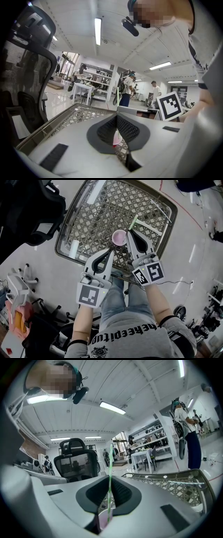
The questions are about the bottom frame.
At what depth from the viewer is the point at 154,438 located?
2079mm

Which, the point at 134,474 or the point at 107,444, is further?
the point at 107,444

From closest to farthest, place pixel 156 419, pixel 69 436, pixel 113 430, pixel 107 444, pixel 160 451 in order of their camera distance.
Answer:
1. pixel 156 419
2. pixel 160 451
3. pixel 69 436
4. pixel 113 430
5. pixel 107 444

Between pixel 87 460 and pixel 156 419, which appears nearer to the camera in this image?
pixel 87 460

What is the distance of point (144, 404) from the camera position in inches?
70.80

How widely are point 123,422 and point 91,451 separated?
320.6 centimetres

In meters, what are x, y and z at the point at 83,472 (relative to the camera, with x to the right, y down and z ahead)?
(-0.298, 0.249, 0.473)

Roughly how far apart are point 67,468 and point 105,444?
4368 mm

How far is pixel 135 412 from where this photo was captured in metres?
2.294

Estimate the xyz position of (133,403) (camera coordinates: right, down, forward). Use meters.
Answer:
(0.895, -1.926, 1.725)

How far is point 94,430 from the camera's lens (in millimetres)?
3106

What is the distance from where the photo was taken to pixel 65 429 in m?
2.046

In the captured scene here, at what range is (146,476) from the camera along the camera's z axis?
0.332 metres

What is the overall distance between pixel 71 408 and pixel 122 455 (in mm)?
4617

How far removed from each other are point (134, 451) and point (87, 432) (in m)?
2.692

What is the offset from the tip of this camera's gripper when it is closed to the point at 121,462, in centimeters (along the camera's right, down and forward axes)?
(62.4, 83.9, 329.4)

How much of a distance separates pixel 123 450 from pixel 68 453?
467.8 centimetres

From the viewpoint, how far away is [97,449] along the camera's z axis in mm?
4331

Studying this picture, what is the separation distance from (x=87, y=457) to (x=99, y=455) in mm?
3920

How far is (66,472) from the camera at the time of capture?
1.348ft

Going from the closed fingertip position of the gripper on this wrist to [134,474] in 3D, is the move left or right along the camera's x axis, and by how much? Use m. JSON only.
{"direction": "right", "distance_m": 0.216}

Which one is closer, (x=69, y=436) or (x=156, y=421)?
(x=156, y=421)

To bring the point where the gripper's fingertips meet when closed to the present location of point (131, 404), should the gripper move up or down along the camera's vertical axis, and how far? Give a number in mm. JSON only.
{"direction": "up", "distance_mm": 1951}

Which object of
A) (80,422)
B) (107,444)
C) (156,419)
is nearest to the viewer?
(156,419)

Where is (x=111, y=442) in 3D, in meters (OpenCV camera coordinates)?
(-0.107, -0.637, 4.899)

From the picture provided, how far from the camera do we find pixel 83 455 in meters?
0.451

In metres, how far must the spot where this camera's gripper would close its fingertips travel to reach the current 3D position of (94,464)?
0.428
